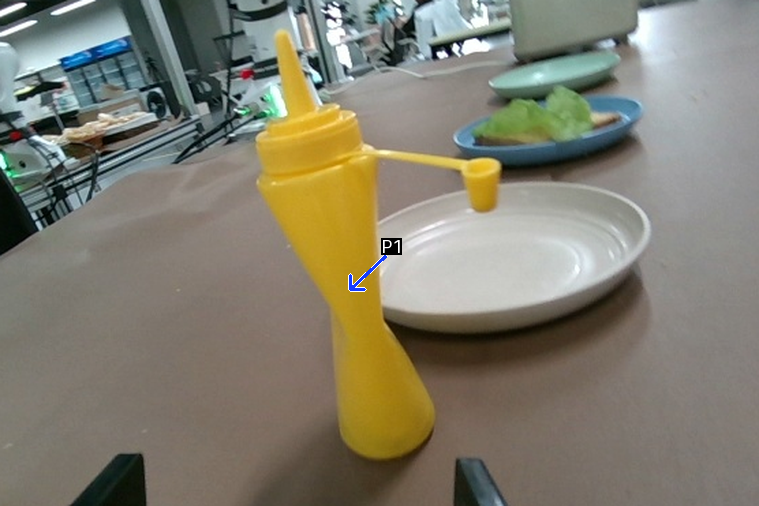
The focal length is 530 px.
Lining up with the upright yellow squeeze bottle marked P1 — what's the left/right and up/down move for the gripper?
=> Right: 1.5 cm and up: 5.0 cm.
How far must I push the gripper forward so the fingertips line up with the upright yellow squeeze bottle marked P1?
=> 4.0 cm.
